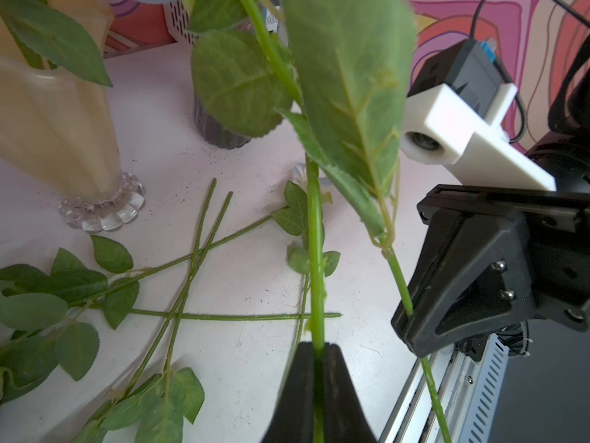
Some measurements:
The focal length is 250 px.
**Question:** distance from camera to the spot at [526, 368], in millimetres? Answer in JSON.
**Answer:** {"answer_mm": 382}

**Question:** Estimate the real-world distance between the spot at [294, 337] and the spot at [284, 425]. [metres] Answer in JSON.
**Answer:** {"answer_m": 0.292}

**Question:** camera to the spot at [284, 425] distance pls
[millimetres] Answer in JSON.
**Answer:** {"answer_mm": 60}

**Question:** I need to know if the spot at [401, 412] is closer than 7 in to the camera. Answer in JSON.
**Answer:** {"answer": false}

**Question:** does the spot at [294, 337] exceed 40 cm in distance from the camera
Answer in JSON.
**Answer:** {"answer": false}

